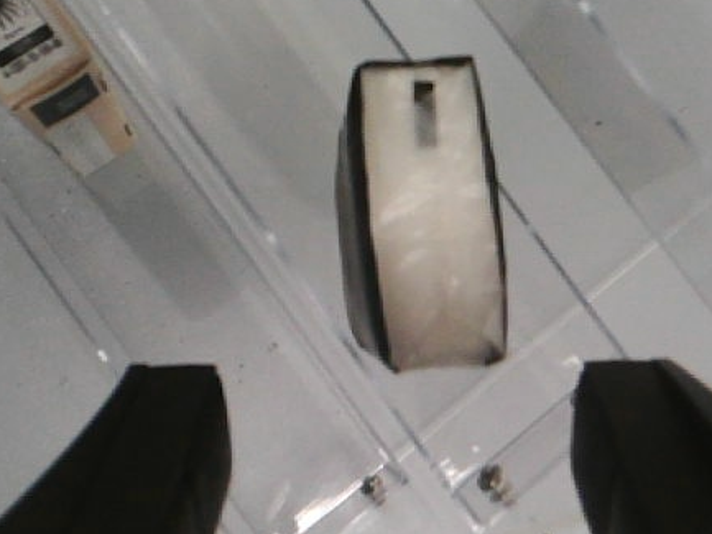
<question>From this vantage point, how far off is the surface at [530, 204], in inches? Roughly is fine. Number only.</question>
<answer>12</answer>
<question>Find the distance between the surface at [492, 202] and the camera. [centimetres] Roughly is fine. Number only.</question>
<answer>14</answer>
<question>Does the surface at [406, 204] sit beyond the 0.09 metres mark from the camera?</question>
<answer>yes</answer>
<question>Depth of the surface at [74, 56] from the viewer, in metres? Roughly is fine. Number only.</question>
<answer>0.20</answer>
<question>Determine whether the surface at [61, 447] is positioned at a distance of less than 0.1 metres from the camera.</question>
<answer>no</answer>
